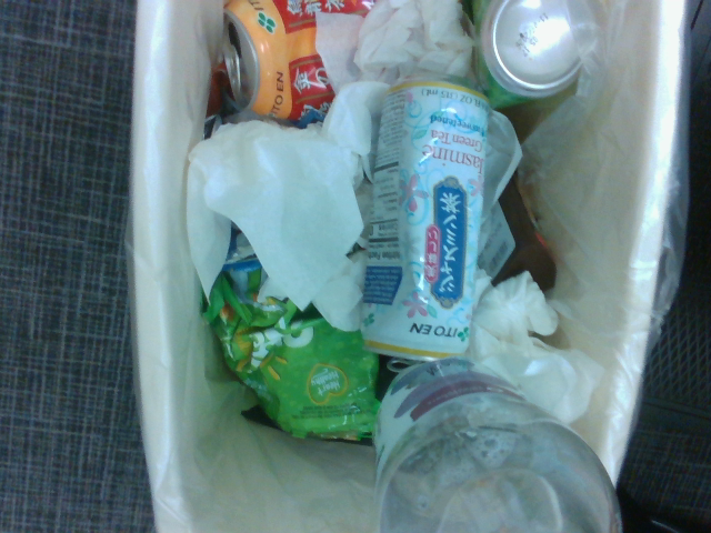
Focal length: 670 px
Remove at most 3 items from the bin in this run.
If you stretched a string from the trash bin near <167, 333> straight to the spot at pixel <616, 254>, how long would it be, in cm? approximately 19.9 cm
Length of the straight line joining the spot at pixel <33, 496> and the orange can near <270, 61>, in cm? approximately 59.4 cm
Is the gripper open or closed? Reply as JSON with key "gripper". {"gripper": "not visible"}
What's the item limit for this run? 3 items
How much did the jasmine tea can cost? Can't tell from the photo.
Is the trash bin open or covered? The trash bin is open at the top.
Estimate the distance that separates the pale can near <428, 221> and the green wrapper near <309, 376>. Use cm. approximately 11.9 cm
